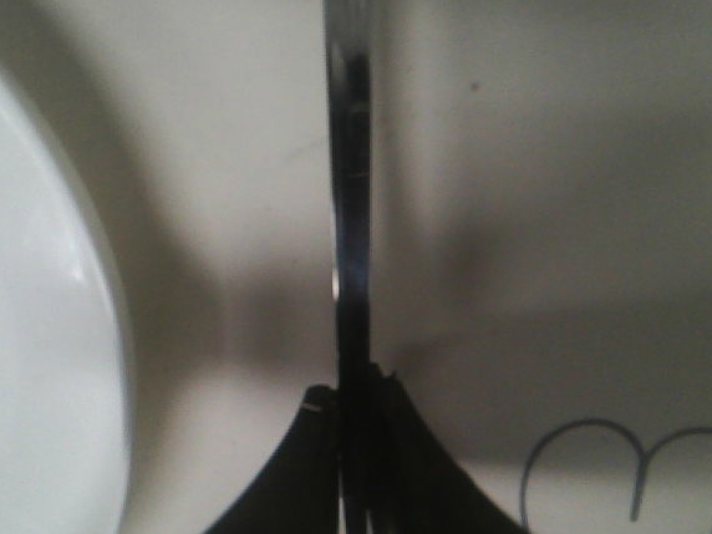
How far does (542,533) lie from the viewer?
0.14 metres

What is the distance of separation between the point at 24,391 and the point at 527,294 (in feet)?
0.37

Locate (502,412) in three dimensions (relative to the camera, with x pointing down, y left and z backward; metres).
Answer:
(0.032, -0.032, -0.134)

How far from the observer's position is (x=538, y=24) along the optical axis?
114 mm

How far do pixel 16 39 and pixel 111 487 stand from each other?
0.09m

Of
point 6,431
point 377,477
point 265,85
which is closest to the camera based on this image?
point 377,477

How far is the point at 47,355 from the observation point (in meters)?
0.14

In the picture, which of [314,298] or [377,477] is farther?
[314,298]

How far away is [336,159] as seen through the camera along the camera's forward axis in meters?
0.12

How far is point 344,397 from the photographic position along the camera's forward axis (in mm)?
130

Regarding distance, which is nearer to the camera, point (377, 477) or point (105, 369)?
point (377, 477)

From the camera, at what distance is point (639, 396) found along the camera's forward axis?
130 mm

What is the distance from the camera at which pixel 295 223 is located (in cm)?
12.7

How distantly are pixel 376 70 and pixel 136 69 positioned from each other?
0.05 meters

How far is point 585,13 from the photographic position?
0.11 meters

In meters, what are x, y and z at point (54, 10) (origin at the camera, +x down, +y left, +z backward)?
(-0.050, 0.059, -0.119)

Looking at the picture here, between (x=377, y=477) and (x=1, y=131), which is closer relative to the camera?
(x=377, y=477)

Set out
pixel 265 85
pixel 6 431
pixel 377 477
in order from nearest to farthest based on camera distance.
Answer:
pixel 377 477 → pixel 265 85 → pixel 6 431

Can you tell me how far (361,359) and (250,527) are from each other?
0.211ft

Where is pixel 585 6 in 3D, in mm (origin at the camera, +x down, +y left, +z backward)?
(-47, -42, -113)

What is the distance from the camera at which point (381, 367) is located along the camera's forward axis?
5.28 inches

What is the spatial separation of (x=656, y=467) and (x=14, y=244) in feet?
0.48

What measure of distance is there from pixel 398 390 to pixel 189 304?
51 mm
